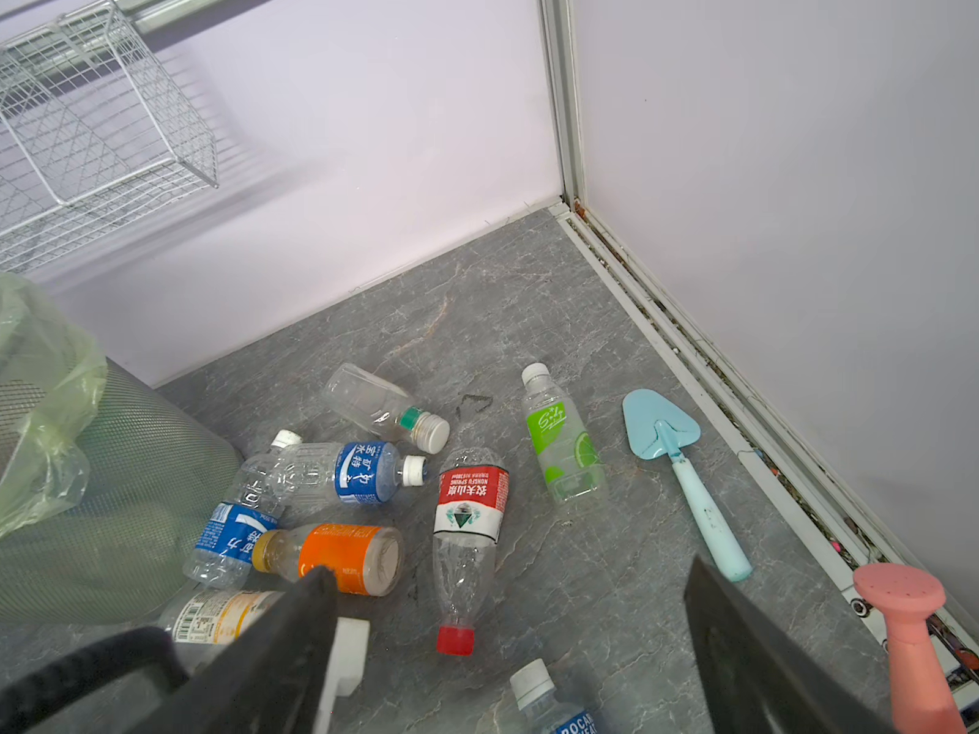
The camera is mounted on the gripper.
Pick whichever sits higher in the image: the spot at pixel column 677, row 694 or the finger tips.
the finger tips
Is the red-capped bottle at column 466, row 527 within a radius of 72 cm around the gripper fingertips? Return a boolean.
true
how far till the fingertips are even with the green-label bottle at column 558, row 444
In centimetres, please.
around 26.5 cm
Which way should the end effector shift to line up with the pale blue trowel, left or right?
right
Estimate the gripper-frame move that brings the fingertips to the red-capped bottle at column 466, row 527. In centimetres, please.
left by 3.8 cm / down by 21.9 cm / forward by 21.1 cm
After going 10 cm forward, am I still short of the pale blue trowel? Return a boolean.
true
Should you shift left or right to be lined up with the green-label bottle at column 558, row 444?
right
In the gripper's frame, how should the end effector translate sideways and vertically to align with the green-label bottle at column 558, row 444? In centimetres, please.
right by 5.1 cm / down by 17.2 cm
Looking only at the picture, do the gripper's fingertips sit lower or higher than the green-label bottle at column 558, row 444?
lower
